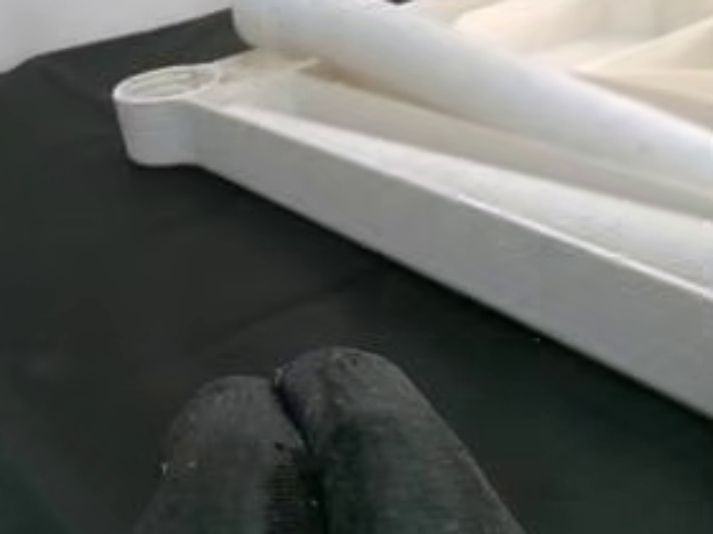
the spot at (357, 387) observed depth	8.6 cm.
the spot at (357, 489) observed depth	7.2 cm.
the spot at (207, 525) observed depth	6.7 cm.
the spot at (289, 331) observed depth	35.3 cm.
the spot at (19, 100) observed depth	63.1 cm.
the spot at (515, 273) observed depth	30.5 cm.
